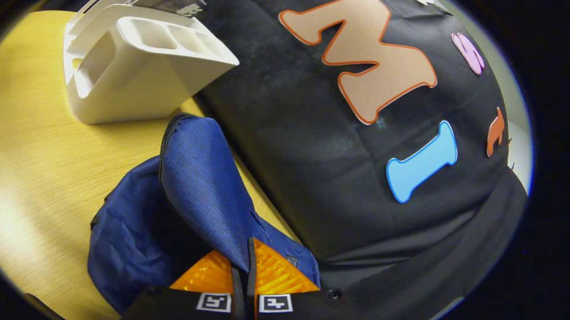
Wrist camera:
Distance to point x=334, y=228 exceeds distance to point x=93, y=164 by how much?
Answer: ~43.5 centimeters
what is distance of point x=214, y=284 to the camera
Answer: ~7.1 centimeters
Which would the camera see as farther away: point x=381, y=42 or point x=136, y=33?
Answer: point x=381, y=42
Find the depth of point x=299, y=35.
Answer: ~36.3 centimeters
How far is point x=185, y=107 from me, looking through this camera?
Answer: ~40.5 centimeters
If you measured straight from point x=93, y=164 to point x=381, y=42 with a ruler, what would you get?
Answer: ~58.1 centimeters
